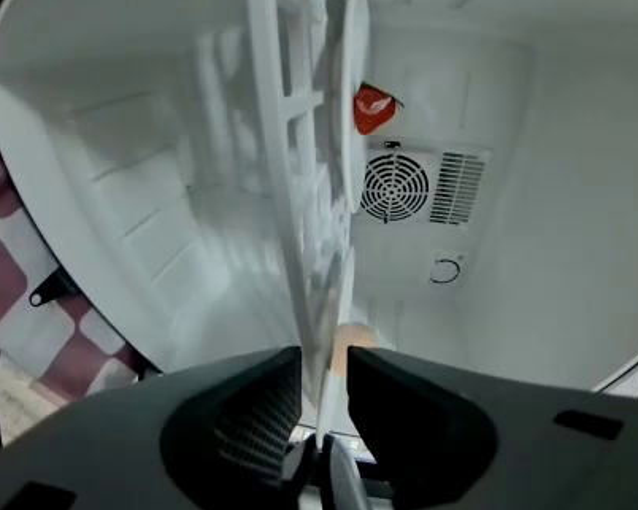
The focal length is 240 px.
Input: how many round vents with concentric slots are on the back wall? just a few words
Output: Just one
Input: For this image, determine the depth of the spot at (408,302). Report lengths in m.
Output: 0.340
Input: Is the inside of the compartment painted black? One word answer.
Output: No
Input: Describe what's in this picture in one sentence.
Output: A gripper's dark fingers reach into a white, fridge-like interior with a white rack in the middle, a red item near a round vent on the back wall, and a red-and-white checked surface at the left.
Input: How much distance separates the camera from the point @ (392,188), in m?
Output: 0.244
Input: Please tell me the depth of the spot at (505,235) as seen from the camera. Report lengths in m.
Output: 0.222
Input: the spot at (359,221) vs the spot at (270,266), which is further away
Output: spot at (270,266)
